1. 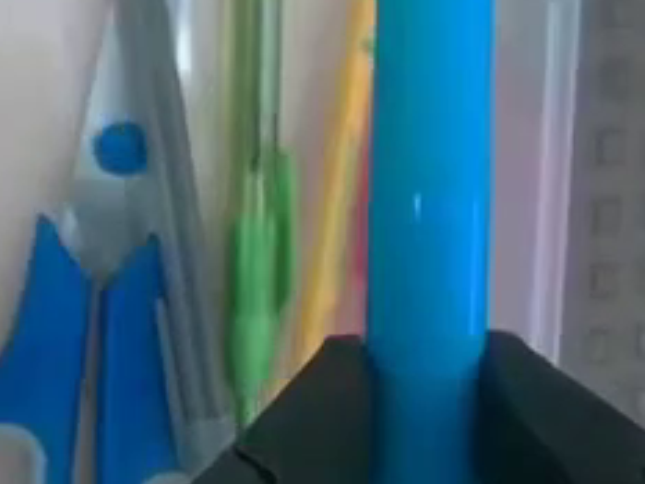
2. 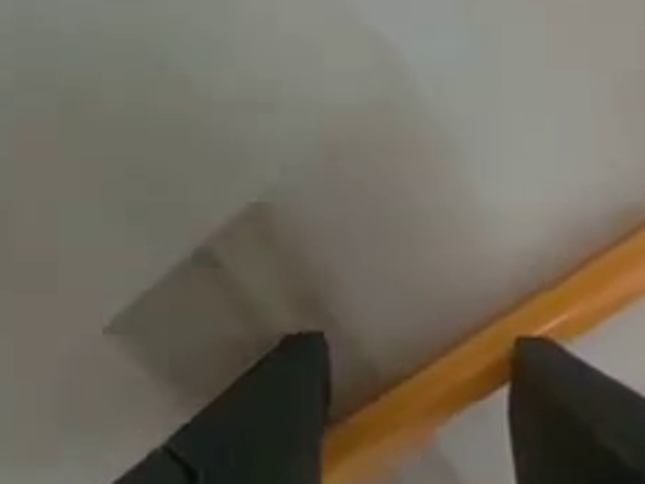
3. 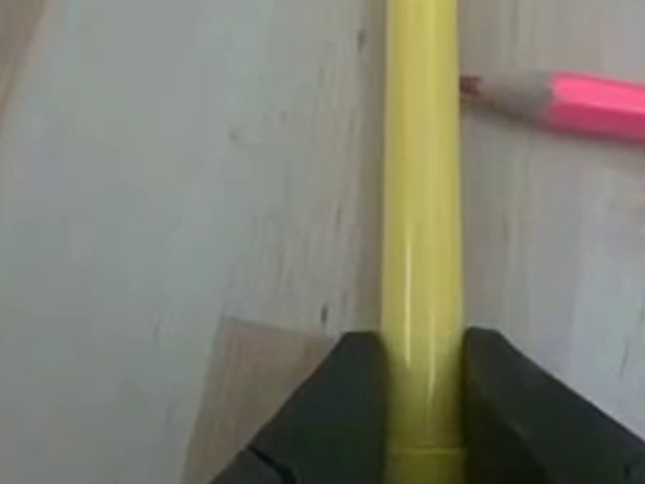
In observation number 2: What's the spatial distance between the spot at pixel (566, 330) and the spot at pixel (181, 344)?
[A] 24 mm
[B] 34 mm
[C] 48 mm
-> [C]
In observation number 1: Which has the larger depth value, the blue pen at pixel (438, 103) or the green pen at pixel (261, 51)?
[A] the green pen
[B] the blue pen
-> [A]
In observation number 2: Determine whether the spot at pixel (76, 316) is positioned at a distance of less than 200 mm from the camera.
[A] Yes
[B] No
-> [A]
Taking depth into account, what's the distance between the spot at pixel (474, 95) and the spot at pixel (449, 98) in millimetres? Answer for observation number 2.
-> 3 mm
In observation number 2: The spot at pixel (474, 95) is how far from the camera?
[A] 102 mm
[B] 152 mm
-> [A]
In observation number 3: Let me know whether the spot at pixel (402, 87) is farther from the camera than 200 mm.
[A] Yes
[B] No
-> [B]
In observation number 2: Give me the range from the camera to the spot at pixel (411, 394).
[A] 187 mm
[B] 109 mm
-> [B]
